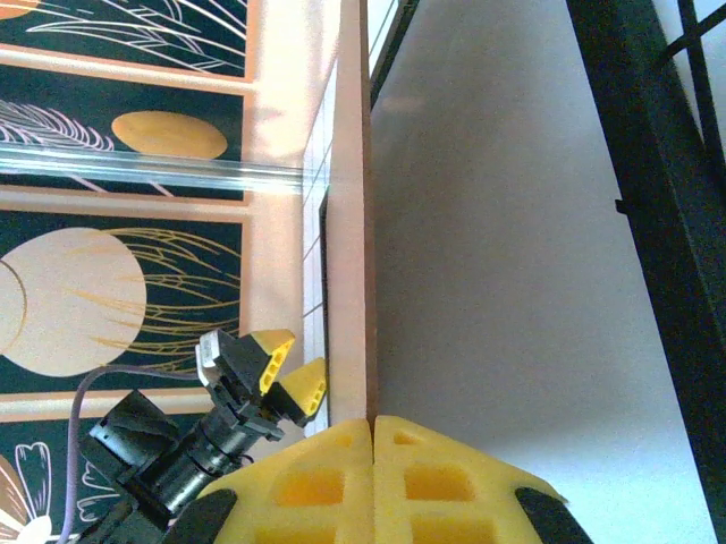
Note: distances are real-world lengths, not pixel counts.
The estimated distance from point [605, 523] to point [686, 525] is 3 centimeters.
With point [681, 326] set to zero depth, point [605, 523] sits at 3 centimeters.
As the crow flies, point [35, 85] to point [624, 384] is 77 centimeters.
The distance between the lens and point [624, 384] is 14 centimeters.
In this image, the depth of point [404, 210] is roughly 32 centimeters.
